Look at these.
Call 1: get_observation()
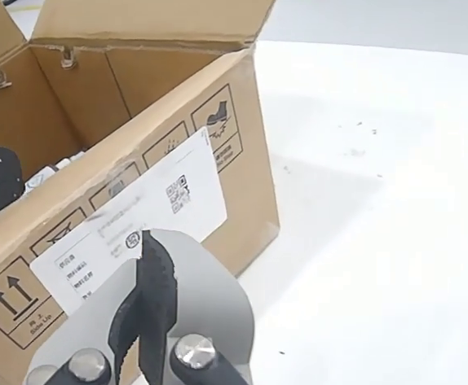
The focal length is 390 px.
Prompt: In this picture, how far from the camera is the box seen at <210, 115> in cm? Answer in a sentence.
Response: From the viewpoint of this photo, the box seen at <210, 115> is 23.4 cm away.

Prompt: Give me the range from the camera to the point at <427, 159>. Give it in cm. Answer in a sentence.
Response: The estimated depth of the point at <427, 159> from the camera is 38.2 cm.

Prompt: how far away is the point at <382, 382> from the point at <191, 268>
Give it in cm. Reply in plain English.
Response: Straight-line distance, the point at <191, 268> to the point at <382, 382>: 20.0 cm.

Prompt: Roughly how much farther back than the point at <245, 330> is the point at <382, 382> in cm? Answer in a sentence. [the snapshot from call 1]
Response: The range offset of the point at <382, 382> beyond the point at <245, 330> is 14.9 cm.

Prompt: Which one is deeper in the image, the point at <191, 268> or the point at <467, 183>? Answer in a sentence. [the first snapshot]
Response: Between the point at <191, 268> and the point at <467, 183>, the one that lies farther from the camera is the point at <467, 183>.

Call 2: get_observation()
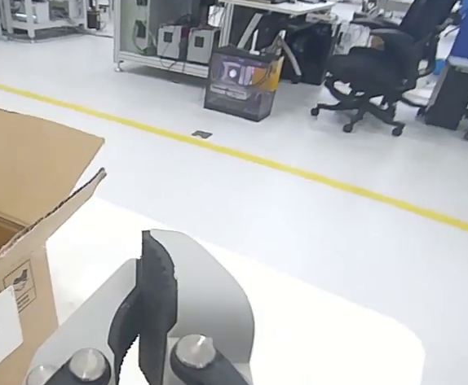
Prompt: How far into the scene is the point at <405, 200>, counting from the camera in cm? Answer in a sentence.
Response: The distance between the lens and the point at <405, 200> is 231.3 cm.

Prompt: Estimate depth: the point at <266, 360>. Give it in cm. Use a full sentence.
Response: The distance between the camera and the point at <266, 360> comes out to 44.8 cm.

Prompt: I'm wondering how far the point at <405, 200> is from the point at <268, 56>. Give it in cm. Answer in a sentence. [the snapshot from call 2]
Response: A straight line from the point at <268, 56> to the point at <405, 200> would be 136.5 cm long.

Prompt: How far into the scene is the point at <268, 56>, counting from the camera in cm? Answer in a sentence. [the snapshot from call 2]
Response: The point at <268, 56> lies at roughly 297.6 cm from the camera.

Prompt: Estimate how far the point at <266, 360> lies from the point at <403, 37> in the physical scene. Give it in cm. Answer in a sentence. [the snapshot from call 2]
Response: The Euclidean distance from the point at <403, 37> to the point at <266, 360> measures 299.8 cm.

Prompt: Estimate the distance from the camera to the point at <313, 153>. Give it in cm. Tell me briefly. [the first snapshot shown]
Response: The point at <313, 153> sits 42.2 cm from the camera.

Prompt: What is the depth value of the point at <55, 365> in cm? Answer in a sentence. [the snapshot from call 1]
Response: Relative to the camera, the point at <55, 365> sits at a depth of 7.4 cm.

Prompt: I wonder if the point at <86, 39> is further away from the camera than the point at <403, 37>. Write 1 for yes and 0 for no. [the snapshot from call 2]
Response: 1

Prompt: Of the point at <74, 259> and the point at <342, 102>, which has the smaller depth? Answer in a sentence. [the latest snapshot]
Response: Looking at the point at <74, 259> and the point at <342, 102>, what sits nearer the lens is the point at <74, 259>.

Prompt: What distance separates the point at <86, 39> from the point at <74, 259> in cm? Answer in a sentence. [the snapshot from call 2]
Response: A string stretched from the point at <86, 39> to the point at <74, 259> would measure 493.3 cm.

